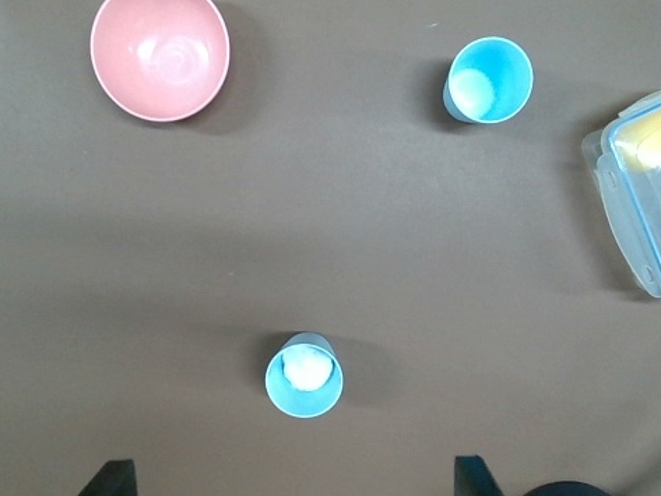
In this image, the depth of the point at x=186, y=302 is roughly 60.0 cm.
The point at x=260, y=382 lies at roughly 61.0 cm from the camera.
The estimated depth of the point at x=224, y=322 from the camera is 60.2 cm.
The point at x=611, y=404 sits 60.5 cm from the camera.
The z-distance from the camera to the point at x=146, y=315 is 60.3 cm.
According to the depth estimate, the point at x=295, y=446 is 61.9 cm from the camera.
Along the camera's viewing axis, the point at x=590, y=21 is 55.5 cm out.
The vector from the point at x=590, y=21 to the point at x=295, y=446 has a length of 55.8 cm.
